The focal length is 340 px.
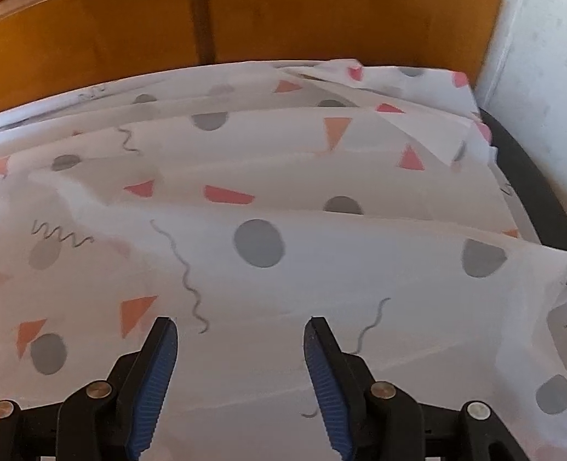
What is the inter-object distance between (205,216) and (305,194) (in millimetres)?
87

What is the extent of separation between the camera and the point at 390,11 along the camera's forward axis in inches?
12.56

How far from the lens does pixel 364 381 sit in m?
0.084

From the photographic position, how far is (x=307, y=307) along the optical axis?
0.664 ft

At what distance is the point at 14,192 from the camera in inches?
9.32

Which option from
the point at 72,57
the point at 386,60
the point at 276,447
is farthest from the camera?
the point at 386,60

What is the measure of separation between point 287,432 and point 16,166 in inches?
12.10

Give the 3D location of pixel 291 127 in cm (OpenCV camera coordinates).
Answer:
(0.8, -8.4, 26.9)

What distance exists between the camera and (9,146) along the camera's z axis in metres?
0.270

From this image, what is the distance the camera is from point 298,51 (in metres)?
0.348

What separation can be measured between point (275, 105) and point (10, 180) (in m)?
0.269

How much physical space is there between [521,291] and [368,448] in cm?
16.6

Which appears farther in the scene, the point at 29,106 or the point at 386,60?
the point at 386,60

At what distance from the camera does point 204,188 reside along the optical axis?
253mm

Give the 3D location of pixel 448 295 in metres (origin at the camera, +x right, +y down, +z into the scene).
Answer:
(0.101, 0.038, 0.184)

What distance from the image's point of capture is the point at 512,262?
169 mm

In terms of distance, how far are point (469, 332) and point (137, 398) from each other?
0.651 ft

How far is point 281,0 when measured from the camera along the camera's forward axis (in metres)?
0.295

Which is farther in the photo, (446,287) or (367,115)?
(367,115)

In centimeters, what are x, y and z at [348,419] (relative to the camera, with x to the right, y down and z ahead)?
(1.7, 4.5, 7.1)

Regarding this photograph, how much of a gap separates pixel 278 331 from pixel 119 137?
0.199 meters

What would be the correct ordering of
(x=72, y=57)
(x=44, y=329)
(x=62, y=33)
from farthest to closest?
(x=72, y=57) → (x=62, y=33) → (x=44, y=329)

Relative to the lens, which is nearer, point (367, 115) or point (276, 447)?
point (276, 447)
